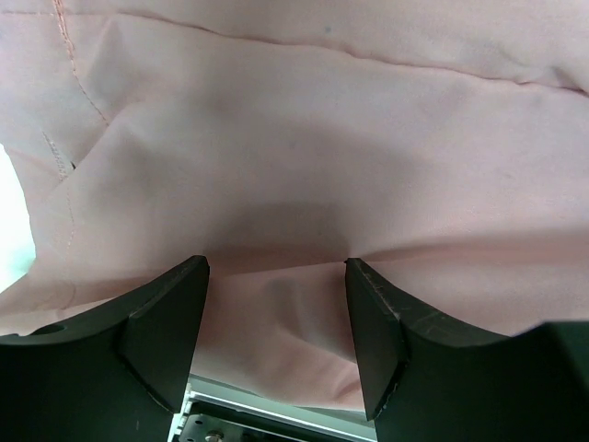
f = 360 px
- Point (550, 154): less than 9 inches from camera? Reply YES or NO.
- YES
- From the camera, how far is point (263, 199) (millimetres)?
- That's 139 millimetres.
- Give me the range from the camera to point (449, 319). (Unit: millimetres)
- 84 millimetres from the camera.
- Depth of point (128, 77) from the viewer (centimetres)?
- It's roughly 12.7 centimetres from the lens.
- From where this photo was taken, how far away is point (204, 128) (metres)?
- Around 0.129 metres.
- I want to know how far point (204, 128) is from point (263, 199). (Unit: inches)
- Close to 1.3 inches.
